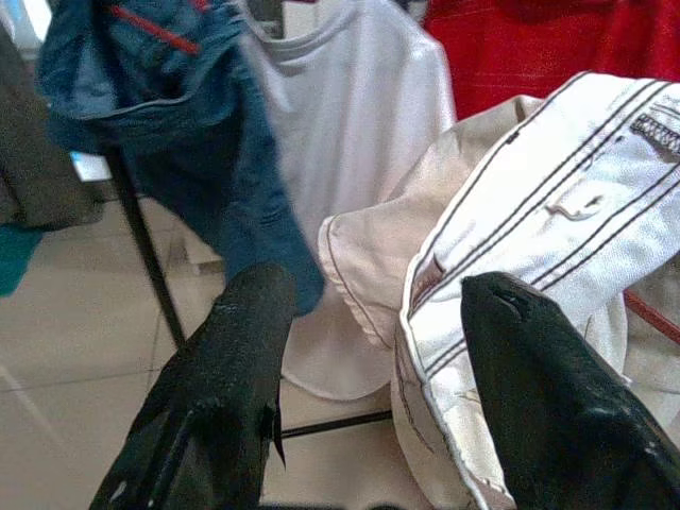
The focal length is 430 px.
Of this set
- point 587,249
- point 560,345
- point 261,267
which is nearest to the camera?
point 560,345

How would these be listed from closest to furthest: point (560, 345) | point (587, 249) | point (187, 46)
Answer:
point (560, 345) < point (587, 249) < point (187, 46)

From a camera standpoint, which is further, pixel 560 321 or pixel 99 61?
pixel 99 61

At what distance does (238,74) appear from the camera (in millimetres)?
376

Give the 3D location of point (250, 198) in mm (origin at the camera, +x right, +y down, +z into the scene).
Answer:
(-108, -65, 498)

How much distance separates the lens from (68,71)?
16.29 inches

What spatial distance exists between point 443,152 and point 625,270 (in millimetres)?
134

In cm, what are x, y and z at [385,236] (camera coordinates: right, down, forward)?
(2.9, -1.3, 30.5)

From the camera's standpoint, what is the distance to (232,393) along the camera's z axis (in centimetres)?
6.2

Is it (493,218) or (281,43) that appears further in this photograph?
(281,43)

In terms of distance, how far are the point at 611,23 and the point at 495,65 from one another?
13.8 cm

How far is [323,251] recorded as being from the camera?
12.93 inches

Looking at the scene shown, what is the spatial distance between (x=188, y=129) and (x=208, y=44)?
0.264 ft

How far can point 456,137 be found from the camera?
11.50 inches

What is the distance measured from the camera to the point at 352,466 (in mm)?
881

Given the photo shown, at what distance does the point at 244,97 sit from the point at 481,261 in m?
0.276

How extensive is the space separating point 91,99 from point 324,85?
0.799ft

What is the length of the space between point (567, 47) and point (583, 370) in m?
0.588

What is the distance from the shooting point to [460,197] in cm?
21.9

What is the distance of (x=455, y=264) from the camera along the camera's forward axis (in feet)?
0.700

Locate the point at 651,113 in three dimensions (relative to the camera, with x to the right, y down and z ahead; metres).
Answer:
(0.148, -0.068, 0.207)

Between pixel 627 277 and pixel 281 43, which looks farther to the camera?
pixel 281 43

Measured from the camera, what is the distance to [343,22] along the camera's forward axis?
0.453m
